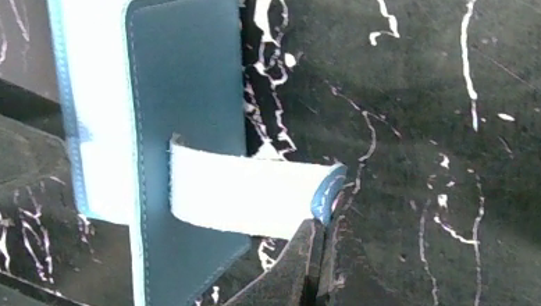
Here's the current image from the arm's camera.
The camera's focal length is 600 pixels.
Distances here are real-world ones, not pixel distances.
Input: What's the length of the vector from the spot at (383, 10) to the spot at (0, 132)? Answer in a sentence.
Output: The actual distance between the spot at (383, 10) and the spot at (0, 132) is close to 142 millimeters.
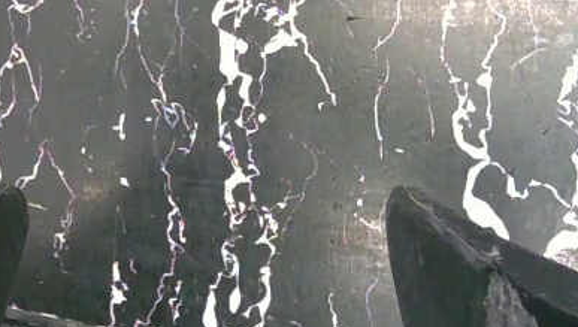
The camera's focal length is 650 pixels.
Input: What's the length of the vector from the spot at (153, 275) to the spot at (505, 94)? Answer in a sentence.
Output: The actual distance between the spot at (153, 275) and the spot at (505, 94) is close to 231 millimeters.
